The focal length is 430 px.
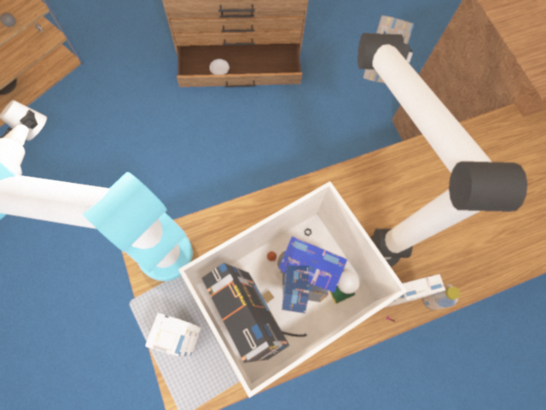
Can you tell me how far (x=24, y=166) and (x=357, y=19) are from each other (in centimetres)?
187.5

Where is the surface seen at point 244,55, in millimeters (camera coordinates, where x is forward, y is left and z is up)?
(2246, 150, 782)

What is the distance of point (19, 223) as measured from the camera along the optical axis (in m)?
1.923

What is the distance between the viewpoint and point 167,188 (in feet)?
6.576

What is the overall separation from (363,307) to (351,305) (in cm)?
3.2

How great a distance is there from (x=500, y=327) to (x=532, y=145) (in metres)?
0.917

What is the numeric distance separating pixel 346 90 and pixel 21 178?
169.6 cm

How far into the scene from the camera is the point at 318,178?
4.108ft

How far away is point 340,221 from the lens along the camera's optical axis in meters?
1.063

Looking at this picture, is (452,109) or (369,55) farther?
(452,109)

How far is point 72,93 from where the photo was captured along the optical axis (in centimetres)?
214.7

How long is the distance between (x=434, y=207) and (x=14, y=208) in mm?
815

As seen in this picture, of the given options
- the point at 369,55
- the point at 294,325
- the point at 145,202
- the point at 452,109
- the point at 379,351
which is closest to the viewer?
the point at 145,202

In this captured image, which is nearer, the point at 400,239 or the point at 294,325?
the point at 400,239

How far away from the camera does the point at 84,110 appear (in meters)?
2.119

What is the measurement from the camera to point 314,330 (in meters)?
1.109

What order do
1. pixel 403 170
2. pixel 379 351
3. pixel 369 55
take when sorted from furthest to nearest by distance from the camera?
pixel 379 351 > pixel 403 170 > pixel 369 55

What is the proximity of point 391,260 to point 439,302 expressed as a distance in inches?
6.34

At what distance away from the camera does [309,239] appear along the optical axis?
118.6 centimetres

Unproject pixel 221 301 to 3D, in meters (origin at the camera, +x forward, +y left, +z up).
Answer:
(0.883, 0.107, -0.200)

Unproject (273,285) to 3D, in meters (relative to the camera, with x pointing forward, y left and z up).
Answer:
(1.141, -0.001, -0.215)

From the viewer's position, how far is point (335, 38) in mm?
2320

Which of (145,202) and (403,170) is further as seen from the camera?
(403,170)
